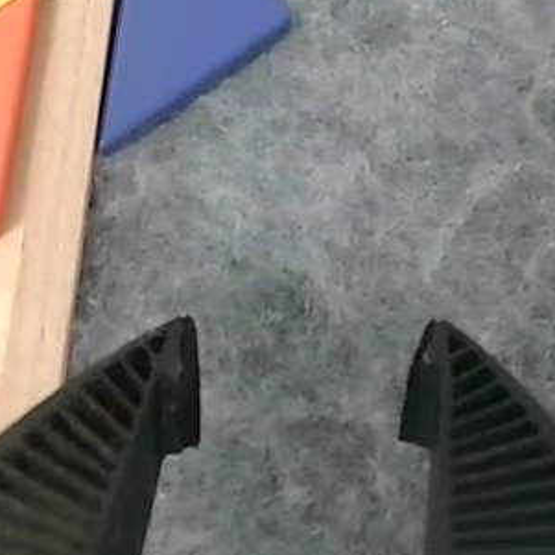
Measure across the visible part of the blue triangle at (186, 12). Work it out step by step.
Real size: about 3.5 cm
Opposite edges: (119, 1), (288, 29)
Size in pixels = sqrt((288 - 119)^2 + (29 - 1)^2) = 171 px
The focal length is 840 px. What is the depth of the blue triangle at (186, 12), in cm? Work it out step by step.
Distance = focal length * real size / size in pixels = 840 * 3.5 / 171 = 17.2 cm
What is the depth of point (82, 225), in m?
0.16
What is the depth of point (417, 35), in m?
0.18
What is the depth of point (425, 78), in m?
0.18
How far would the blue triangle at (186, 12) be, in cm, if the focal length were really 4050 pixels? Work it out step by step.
Distance = focal length * real size / size in pixels = 4050 * 3.5 / 171 = 82.9 cm
